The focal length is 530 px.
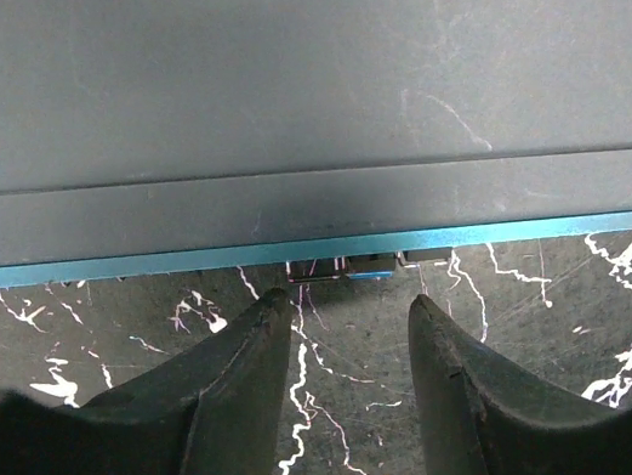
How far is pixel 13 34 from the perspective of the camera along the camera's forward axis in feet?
0.314

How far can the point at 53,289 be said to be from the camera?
163 mm

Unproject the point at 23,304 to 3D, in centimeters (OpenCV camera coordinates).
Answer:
(-8.8, 2.0, 16.5)

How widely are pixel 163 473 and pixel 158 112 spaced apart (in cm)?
7.0

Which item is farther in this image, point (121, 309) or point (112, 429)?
point (121, 309)

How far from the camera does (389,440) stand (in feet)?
0.652

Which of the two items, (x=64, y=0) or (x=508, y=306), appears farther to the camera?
(x=508, y=306)

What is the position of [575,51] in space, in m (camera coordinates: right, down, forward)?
(0.053, -0.038, 0.102)

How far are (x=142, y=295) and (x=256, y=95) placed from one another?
89 mm

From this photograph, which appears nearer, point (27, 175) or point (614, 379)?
point (27, 175)

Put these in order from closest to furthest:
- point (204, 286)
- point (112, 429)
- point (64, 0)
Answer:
point (112, 429), point (64, 0), point (204, 286)

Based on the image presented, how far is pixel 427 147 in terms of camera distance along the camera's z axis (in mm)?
108

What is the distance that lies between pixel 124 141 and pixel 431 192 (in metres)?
0.063

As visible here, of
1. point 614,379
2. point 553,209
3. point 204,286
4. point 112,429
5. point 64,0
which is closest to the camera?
point 112,429

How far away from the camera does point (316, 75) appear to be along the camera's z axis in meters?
0.101

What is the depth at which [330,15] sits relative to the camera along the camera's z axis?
0.097 meters

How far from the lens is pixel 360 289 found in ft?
0.562

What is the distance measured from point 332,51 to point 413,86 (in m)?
0.017

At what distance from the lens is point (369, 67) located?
10.1 cm

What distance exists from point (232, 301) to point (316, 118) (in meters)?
0.083

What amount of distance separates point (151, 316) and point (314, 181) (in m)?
0.087

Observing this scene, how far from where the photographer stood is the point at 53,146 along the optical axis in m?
0.104

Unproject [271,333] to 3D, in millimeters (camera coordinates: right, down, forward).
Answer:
(-9, 21, 115)
